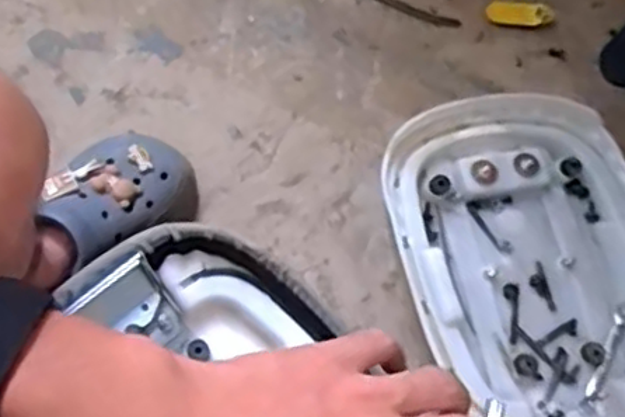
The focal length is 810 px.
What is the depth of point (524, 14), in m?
0.917
